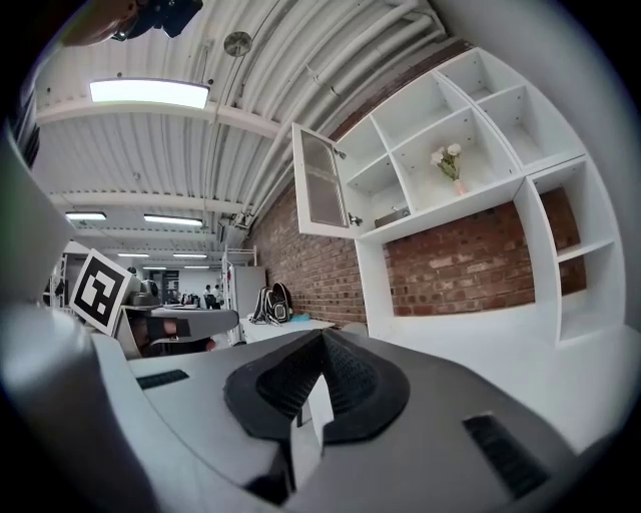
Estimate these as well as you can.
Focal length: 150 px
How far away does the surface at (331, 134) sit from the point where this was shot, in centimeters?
approx. 135.5 cm
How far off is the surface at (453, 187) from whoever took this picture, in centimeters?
approx. 54.1 cm
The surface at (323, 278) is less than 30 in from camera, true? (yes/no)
no
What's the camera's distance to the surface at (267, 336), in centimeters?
approx. 105.0 cm
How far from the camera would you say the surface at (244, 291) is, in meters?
approx. 2.212 m
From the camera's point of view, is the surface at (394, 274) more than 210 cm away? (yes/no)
no
